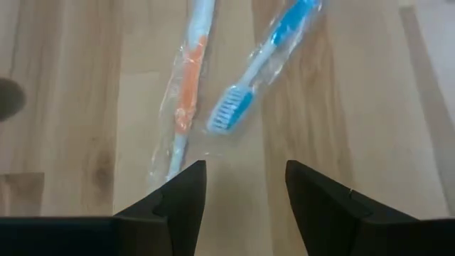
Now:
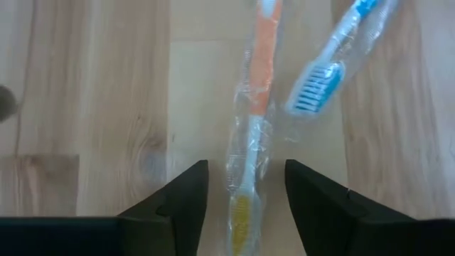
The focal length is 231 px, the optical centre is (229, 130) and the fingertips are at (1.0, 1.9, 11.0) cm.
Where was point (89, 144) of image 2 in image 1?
[53, 163]
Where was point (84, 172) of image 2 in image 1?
[48, 186]
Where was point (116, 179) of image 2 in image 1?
[74, 193]
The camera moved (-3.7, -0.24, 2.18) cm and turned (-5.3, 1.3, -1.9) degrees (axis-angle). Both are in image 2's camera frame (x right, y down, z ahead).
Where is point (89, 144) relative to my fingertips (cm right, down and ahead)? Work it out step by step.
Same point in image 1: (53, 163)
Lens distortion: small
Without the rotation = (53, 163) rotated by (5.3, -1.3, 1.9) degrees = (45, 136)
Disparity in x = 45 - 89 = -44 px
Pixels from centre = 45 - 229 = -184 px
Depth = (focal length · move right - pixels from centre · move ahead) / disparity = (231 · (-3.7) - (-184) · 2.18) / (-44) = (-854.7 - (-401.12)) / (-44) = -453.58 / (-44) = 10.3 cm
Right of the camera = (x - centre x) · depth / focal length = (89 - 229) · 10.3 / 231 = -6.2 cm
Down from the camera = (y - centre y) · depth / focal length = (144 - 130) · 10.3 / 231 = 0.6 cm
Offset = (right, down, depth) - fingertips = (-6.2, 0.6, 10.3) - (1.0, 1.9, 11.0) = (-7.2, -1.3, -0.7) cm
Is that point where the fingertips would close? no
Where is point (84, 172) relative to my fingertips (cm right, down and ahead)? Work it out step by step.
Same point in image 1: (48, 186)
Lens distortion: small
Without the rotation = (48, 186) rotated by (5.3, -1.3, 1.9) degrees = (41, 159)
Disparity in x = 41 - 84 = -43 px
Pixels from centre = 41 - 229 = -188 px
Depth = (focal length · move right - pixels from centre · move ahead) / disparity = (231 · (-3.7) - (-188) · 2.18) / (-43) = (-854.7 - (-409.84)) / (-43) = -444.86 / (-43) = 10.3 cm
Right of the camera = (x - centre x) · depth / focal length = (84 - 229) · 10.3 / 231 = -6.5 cm
Down from the camera = (y - centre y) · depth / focal length = (172 - 130) · 10.3 / 231 = 1.9 cm
Offset = (right, down, depth) - fingertips = (-6.5, 1.9, 10.3) - (1.0, 1.9, 11.0) = (-7.5, 0.0, -0.7) cm
Is that point where the fingertips would close? no
